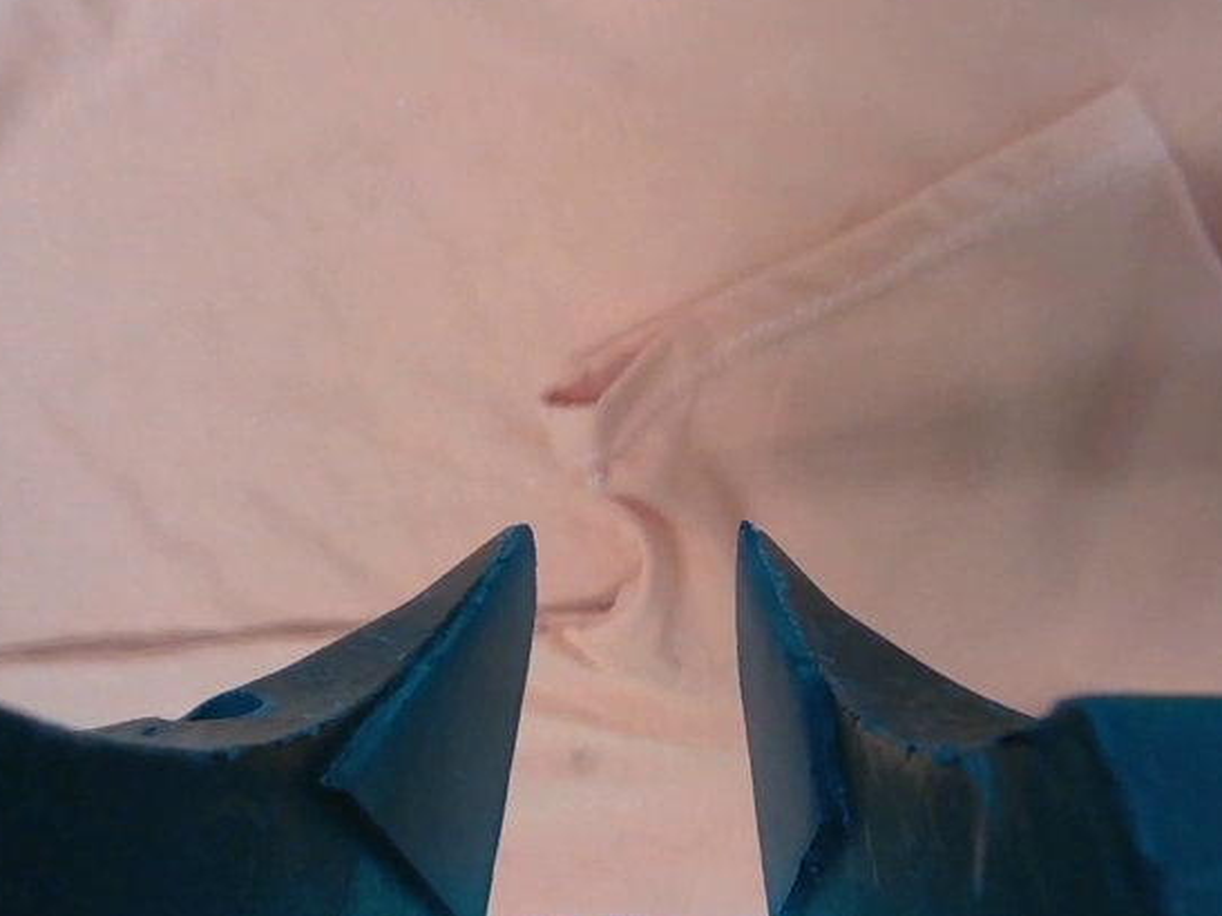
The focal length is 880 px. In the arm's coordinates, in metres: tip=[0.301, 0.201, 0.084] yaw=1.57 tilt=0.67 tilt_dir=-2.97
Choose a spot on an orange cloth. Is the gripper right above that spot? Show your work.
Orange cloth: at (369, 242)
Spot straight below the gripper: (684, 455)
Offset right in the image: about -0.079 m
Offset up in the image: about 0.052 m
Image right, in the arm's axes = (cos(yaw), sin(yaw)) = (cos(1.57), sin(1.57)) = (0.001, 1.000)
Image up, in the arm's axes = (-sin(yaw), cos(yaw)) = (-1.000, 0.001)
Move = offset right * image right + offset up * image up = -0.079 * (0.001, 1.000) + 0.052 * (-1.000, 0.001) = (-0.052, -0.079) m
Target = tip + move = (0.301, 0.201) + (-0.052, -0.079) = (0.249, 0.122) m
Length of the move = sqrt((-0.052)^2 + (-0.079)^2) = 0.095 m
Lined up (within 0.02 m)? 0.095 >= 0.02, so no
